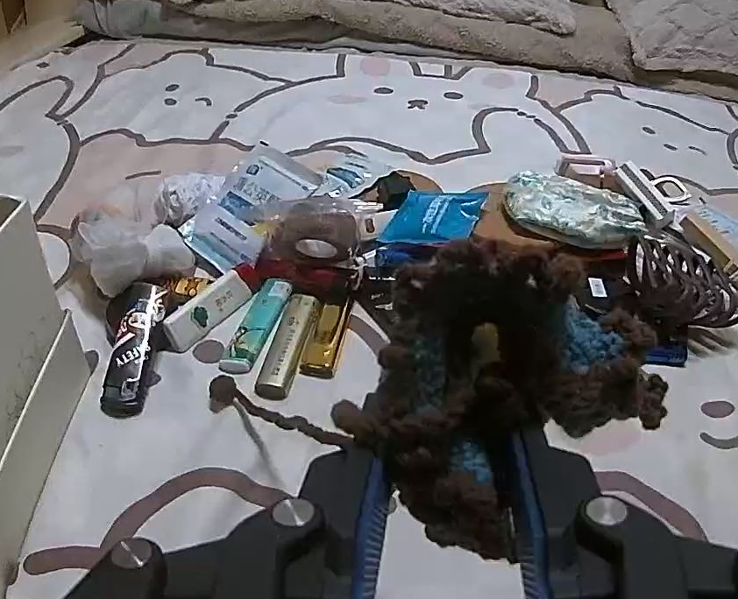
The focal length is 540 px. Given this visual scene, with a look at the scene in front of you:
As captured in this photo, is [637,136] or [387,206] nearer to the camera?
[387,206]

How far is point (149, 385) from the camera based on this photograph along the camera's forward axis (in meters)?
0.29

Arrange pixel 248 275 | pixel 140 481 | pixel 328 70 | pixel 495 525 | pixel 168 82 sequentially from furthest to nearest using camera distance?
pixel 328 70
pixel 168 82
pixel 248 275
pixel 140 481
pixel 495 525

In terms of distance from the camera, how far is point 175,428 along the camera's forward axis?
26.9 cm

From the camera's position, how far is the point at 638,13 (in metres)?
0.75

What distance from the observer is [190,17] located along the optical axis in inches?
29.08

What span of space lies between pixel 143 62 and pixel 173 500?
0.65 metres

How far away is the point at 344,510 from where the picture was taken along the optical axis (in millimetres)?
82

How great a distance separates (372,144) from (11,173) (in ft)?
1.24

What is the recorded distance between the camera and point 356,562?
72mm

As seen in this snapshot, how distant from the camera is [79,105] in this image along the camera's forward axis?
0.56 metres

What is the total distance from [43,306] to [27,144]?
0.37 m

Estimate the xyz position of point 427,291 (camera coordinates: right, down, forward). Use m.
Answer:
(0.012, -0.002, 0.109)

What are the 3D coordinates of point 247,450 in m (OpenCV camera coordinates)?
(-0.063, 0.076, 0.262)

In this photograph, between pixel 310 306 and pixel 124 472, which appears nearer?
pixel 124 472

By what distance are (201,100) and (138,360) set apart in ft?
1.34

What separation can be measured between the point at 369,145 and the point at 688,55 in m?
0.60

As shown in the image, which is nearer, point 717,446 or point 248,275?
point 717,446

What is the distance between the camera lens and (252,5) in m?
0.73

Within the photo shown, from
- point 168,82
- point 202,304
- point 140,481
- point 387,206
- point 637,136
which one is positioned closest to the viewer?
point 140,481

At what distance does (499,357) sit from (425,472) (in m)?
0.03

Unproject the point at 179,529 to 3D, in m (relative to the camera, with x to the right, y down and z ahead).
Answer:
(-0.090, 0.105, 0.222)

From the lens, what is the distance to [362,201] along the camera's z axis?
0.42 metres
